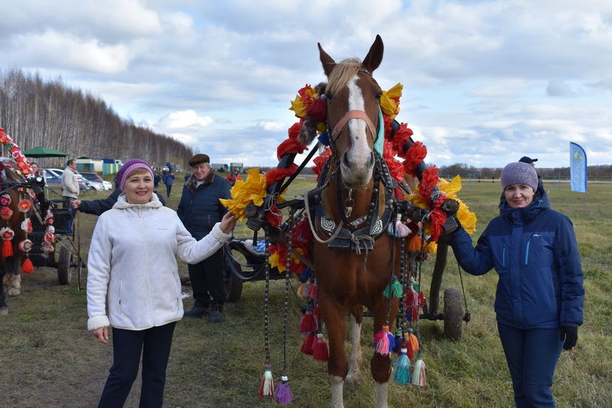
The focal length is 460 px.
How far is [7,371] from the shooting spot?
408 cm

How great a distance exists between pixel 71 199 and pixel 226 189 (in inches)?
71.8

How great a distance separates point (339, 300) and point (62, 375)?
8.77 feet

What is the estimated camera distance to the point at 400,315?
3.18m

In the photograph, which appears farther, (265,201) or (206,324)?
(206,324)

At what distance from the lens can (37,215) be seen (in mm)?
6441

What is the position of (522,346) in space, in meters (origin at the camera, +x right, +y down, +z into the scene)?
(1.25, 0.82, 2.63)

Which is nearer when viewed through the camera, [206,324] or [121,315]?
[121,315]

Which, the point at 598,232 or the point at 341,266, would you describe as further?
the point at 598,232

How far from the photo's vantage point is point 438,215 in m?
2.98

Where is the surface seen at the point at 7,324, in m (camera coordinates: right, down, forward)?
(-3.44, 1.39, 5.25)

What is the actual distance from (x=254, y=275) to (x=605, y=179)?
2213 inches

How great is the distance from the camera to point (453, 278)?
7.38 metres

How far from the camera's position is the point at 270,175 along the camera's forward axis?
11.5 feet

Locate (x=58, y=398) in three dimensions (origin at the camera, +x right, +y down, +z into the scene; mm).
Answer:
(-1978, 1558, 3645)

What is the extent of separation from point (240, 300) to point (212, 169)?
75.7 inches

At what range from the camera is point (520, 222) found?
8.73 ft

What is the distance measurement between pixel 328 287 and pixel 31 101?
58.7 metres

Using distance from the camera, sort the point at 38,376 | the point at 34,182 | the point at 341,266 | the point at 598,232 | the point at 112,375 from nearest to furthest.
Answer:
the point at 112,375 < the point at 341,266 < the point at 38,376 < the point at 34,182 < the point at 598,232

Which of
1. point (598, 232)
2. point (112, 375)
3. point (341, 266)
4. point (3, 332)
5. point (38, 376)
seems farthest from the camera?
point (598, 232)

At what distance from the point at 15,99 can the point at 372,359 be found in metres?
58.2

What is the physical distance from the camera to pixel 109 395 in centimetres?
260

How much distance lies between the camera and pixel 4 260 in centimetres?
579
